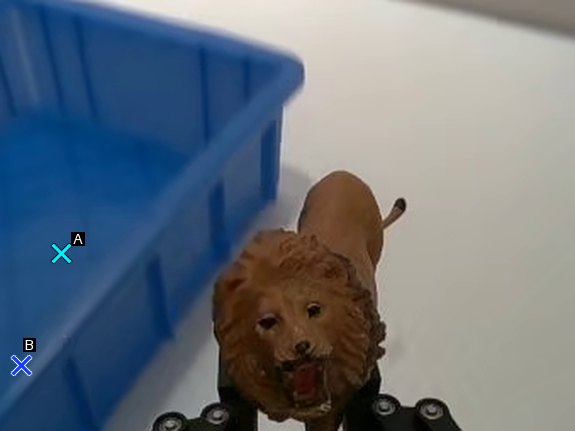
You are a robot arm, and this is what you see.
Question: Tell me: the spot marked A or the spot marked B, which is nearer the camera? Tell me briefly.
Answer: It looks like the spot marked B is nearer.

